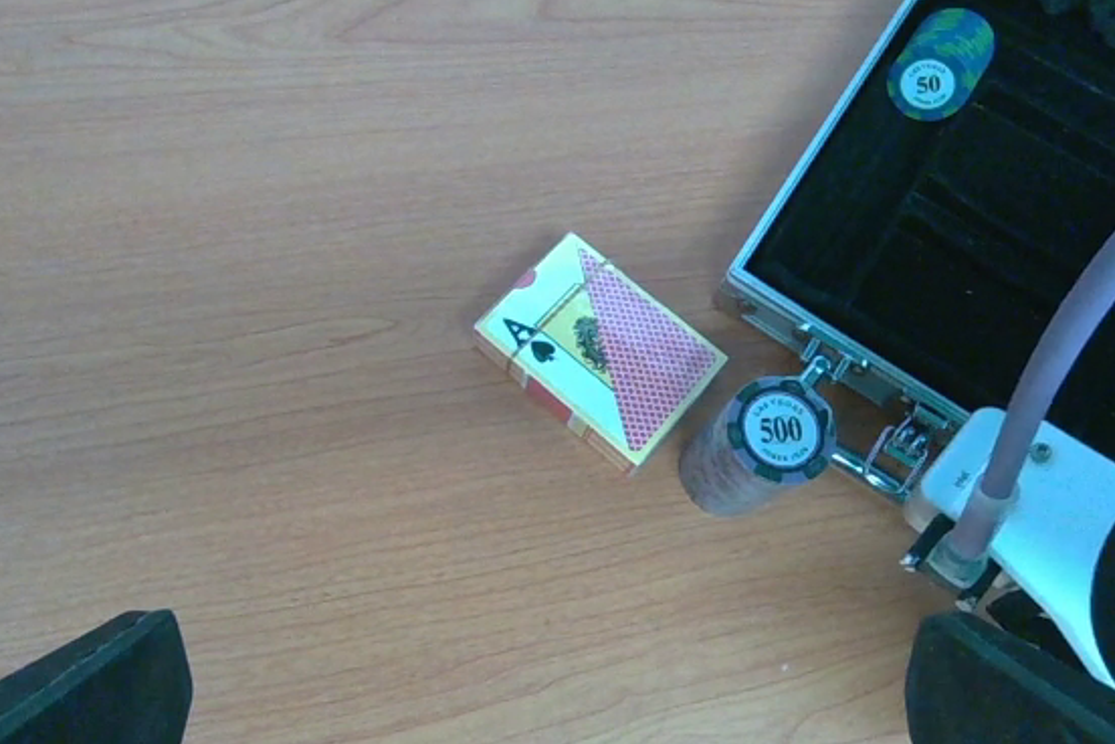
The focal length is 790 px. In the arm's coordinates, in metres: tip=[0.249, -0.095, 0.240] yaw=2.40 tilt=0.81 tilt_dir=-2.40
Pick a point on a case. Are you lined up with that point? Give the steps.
Case: pixel (1019, 108)
Spot straight below the gripper: (496, 676)
Gap right in the picture ≈ 0.256 m
Gap up in the picture ≈ 0.264 m
Picture right, in the arm's axes = (cos(yaw), sin(yaw)) = (cos(2.40), sin(2.40)) = (-0.737, 0.675)
Picture up, in the arm's axes = (-sin(yaw), cos(yaw)) = (-0.675, -0.737)
Move = gap right · picture right + gap up · picture up = 0.256 · (-0.737, 0.675) + 0.264 · (-0.675, -0.737) = (-0.367, -0.022) m
Target = tip + move = (0.249, -0.095) + (-0.367, -0.022) = (-0.118, -0.117) m
Distance to move = √((-0.367)² + (-0.022)²) = 0.368 m
Lined up (within 0.02 m)? 0.368 ≥ 0.02, so no
